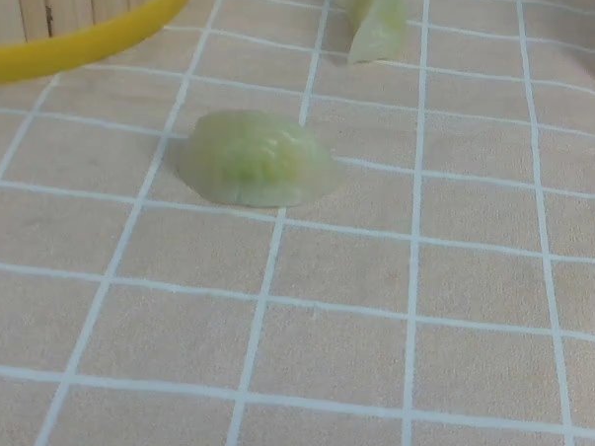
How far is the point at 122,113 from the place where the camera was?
0.369 meters

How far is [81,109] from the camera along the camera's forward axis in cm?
36.9

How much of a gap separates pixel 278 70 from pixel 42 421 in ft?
0.663

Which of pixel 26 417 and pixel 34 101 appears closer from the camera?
pixel 26 417

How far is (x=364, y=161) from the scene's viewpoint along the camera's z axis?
1.166 feet

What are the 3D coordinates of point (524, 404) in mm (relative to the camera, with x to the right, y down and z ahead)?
(69, 55, 264)

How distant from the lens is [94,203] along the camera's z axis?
32.7cm

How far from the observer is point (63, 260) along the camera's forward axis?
11.93 inches

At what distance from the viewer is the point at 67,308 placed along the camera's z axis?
28.7 cm

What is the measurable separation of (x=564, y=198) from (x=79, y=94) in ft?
0.650

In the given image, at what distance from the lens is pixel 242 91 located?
0.388 meters

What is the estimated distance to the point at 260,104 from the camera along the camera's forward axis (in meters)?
0.381

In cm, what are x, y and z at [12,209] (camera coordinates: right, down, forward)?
(-9.7, -0.4, 32.2)

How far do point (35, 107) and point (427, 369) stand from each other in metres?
0.192

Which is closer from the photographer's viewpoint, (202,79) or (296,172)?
(296,172)

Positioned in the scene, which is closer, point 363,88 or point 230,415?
point 230,415

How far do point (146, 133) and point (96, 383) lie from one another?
0.411ft

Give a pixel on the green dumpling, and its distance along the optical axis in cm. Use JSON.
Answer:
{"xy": [257, 160], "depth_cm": 32.2}
